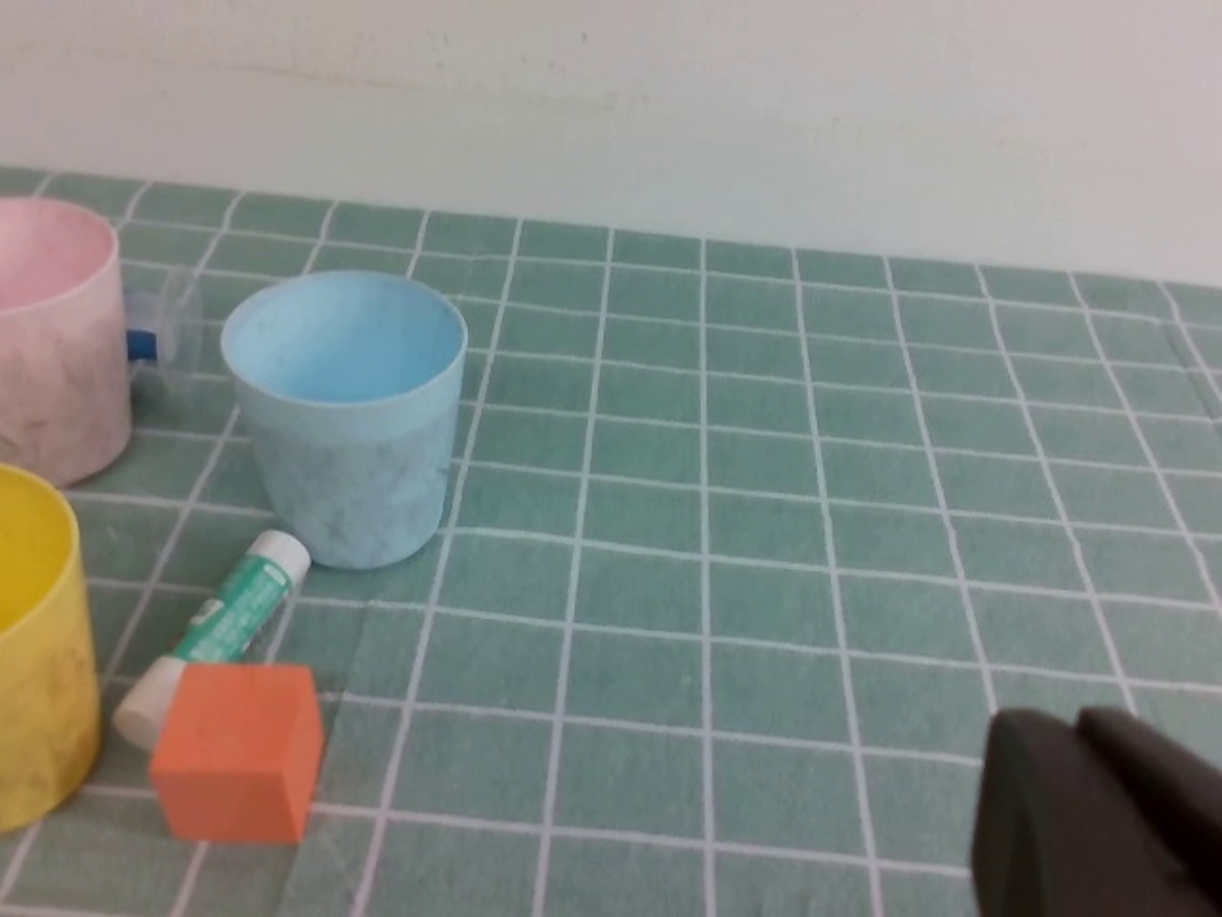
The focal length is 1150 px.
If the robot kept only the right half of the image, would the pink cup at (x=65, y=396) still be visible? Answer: no
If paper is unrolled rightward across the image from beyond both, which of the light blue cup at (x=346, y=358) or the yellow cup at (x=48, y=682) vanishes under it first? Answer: the yellow cup
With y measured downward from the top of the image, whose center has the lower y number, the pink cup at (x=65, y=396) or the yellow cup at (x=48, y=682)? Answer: the pink cup
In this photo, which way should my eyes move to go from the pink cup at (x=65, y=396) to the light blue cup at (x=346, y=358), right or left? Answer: right
